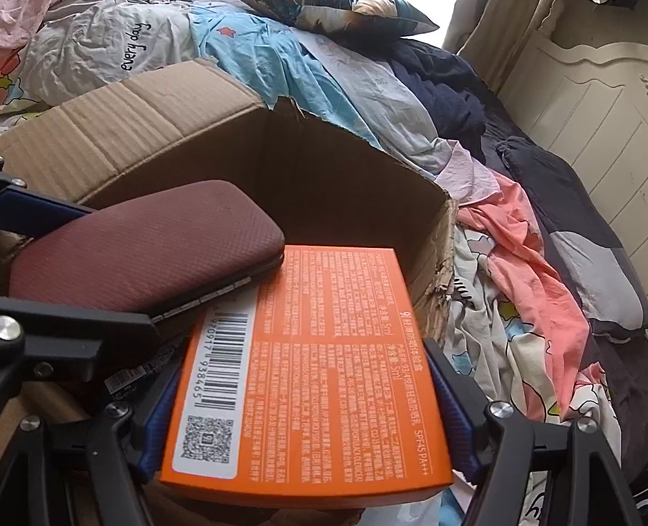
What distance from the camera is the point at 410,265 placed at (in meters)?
0.251

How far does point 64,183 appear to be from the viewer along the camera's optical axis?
12.2cm

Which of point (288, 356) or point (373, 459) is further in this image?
point (288, 356)

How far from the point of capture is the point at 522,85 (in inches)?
42.01

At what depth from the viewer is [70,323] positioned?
0.061 meters

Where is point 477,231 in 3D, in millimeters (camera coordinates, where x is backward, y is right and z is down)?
(-486, 247, -50)

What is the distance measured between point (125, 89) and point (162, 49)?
0.355 m

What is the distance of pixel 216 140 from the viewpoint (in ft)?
0.661

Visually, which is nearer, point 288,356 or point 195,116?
point 288,356

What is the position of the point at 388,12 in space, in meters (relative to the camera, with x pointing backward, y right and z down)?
(-0.524, 0.140, -0.515)

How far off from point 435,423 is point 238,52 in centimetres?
57.1

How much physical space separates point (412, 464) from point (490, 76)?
1.567 metres

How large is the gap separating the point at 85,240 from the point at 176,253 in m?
0.039

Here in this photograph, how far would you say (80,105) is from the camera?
144 millimetres

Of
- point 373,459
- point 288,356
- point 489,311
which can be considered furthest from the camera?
point 489,311

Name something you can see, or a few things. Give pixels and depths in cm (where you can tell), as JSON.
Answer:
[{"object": "white label", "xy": [130, 379]}, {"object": "flat orange box", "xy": [328, 363], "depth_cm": 9.5}]

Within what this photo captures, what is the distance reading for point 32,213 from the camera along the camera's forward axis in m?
0.091

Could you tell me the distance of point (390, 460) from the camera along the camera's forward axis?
2.86 inches
